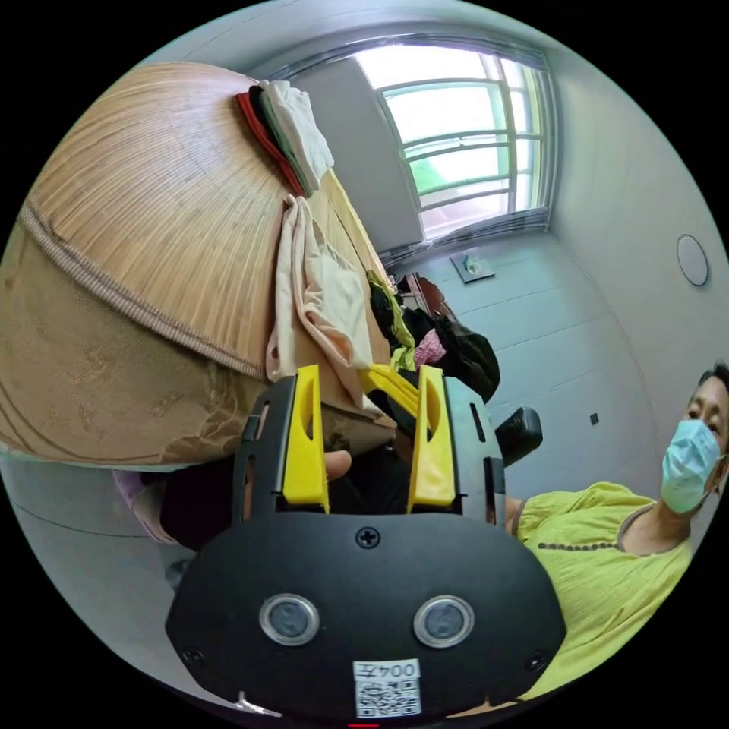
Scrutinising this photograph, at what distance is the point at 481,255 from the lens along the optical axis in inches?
94.66

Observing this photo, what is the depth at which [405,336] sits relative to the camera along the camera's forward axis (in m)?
1.002

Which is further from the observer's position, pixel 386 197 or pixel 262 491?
pixel 386 197

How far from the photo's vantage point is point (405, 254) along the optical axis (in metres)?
2.587

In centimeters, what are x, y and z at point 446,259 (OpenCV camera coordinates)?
(110.5, -153.2, 259.1)

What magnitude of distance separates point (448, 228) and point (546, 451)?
2900mm

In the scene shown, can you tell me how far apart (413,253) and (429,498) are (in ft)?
10.068

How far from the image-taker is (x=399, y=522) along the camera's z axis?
1.92 inches

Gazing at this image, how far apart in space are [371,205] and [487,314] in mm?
1801

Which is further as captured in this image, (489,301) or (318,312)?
(489,301)

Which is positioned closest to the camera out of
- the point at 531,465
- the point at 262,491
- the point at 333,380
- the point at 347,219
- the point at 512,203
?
the point at 262,491

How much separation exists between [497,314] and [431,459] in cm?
264.4

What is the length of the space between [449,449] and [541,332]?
8.802 feet

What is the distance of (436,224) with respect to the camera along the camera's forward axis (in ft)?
7.840

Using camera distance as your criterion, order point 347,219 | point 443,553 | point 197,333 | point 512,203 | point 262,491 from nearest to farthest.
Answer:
1. point 443,553
2. point 262,491
3. point 197,333
4. point 347,219
5. point 512,203

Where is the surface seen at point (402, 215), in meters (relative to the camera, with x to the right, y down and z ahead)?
(0.431, -1.830, 2.114)

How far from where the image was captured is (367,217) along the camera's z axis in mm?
2100

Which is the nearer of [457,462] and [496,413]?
[457,462]

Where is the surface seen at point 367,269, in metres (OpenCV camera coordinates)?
(0.009, -0.513, 1.018)

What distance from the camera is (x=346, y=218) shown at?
35.53 inches

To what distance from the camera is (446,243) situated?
2468 millimetres

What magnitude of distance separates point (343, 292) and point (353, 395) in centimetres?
21.5

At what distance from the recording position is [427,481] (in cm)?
6.5
